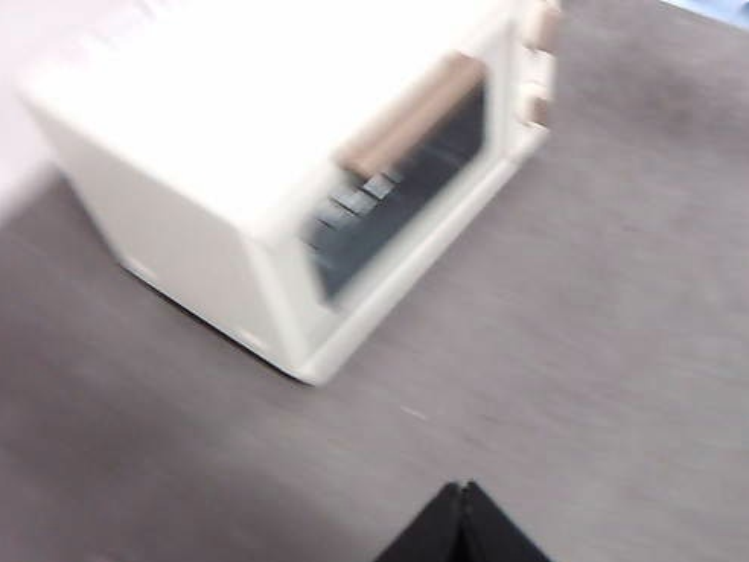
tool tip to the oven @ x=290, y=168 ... 34 cm
